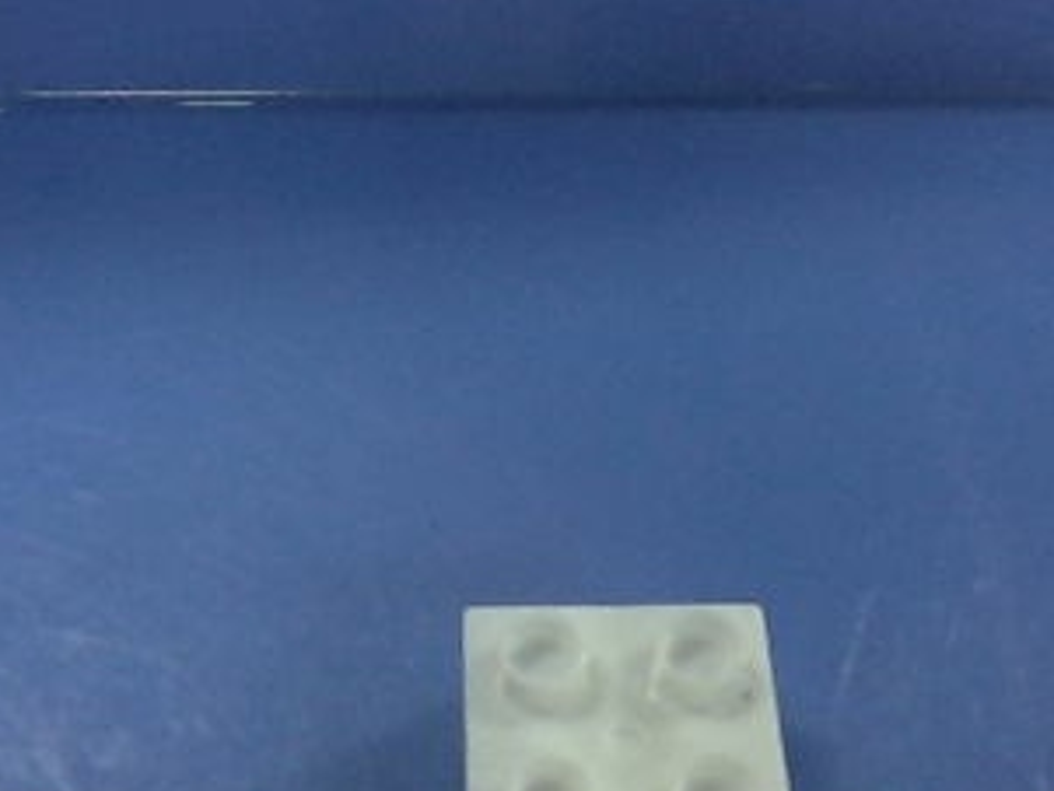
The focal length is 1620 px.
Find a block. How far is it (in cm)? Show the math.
Position in the image: (621, 726)
Edge pixels: (469, 750), (780, 745)
Span in the image = sqrt((780 - 469)**2 + (750 - 745)**2) = 311 px
Real span ~ 3.1 cm
Distance = focal length * real span / span in the image = 1620 * 3.1 / 311 = 16.1 cm
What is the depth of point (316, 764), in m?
0.183
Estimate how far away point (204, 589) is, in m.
0.196
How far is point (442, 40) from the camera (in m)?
0.241
